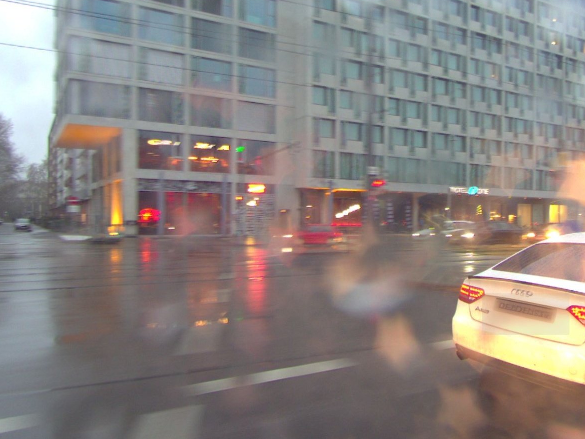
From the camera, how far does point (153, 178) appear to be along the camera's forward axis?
130 ft

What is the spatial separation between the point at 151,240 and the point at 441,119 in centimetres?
3319

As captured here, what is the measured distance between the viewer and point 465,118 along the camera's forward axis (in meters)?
53.8

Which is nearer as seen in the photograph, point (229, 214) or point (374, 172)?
point (374, 172)

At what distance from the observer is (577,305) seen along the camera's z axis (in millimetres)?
3152

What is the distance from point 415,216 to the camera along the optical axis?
52.8 metres

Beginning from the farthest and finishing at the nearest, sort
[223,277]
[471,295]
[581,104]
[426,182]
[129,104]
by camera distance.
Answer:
[426,182] → [129,104] → [581,104] → [223,277] → [471,295]

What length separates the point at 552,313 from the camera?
3.12 m

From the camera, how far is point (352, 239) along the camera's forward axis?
1530 centimetres

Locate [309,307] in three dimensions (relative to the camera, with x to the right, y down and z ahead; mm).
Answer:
(522, 2560, 15028)

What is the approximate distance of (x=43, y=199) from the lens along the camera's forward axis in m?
32.4

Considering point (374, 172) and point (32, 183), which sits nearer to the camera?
point (374, 172)

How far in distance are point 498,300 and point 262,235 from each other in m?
41.3

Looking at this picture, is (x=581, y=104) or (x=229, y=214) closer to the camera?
(x=581, y=104)

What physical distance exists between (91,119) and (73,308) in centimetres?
1348

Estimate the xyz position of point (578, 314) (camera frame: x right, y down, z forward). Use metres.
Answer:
(1.79, 0.57, 3.09)

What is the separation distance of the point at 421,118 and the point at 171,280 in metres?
45.2

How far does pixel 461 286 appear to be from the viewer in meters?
3.64

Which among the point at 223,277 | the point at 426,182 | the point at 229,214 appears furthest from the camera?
the point at 426,182

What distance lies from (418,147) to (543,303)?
49499mm

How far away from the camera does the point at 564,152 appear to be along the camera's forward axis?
1380 centimetres

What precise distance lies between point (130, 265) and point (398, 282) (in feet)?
90.4

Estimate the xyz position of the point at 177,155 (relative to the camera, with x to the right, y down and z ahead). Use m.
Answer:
(-9.43, -5.01, 40.37)
